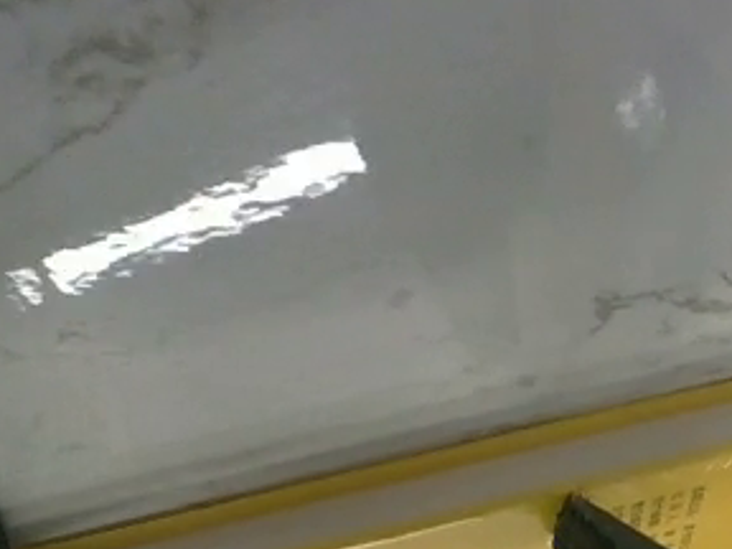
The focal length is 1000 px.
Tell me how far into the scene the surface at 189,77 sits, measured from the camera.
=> 93 mm
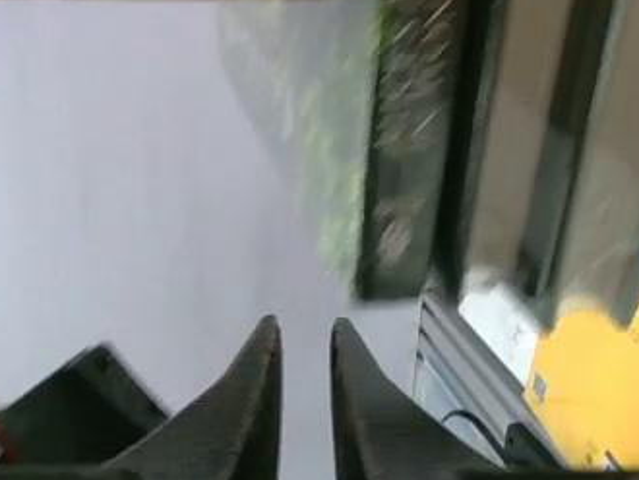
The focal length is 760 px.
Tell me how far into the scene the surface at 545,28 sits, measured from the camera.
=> 102 mm
